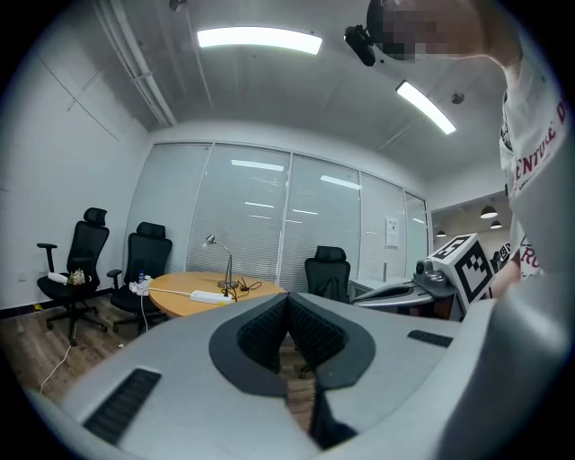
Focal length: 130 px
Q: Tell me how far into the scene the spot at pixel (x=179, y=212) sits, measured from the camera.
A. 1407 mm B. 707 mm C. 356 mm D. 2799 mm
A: A.
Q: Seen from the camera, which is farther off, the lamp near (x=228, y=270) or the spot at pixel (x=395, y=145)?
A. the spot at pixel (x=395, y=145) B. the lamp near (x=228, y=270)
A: A.
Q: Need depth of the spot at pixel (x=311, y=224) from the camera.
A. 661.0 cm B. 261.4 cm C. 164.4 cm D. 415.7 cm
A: C.
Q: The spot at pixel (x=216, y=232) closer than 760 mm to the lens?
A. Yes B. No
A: B.
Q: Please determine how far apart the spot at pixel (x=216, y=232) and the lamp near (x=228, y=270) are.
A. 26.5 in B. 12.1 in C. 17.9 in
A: A.
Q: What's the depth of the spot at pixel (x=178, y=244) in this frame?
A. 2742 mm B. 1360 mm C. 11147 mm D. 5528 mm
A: B.
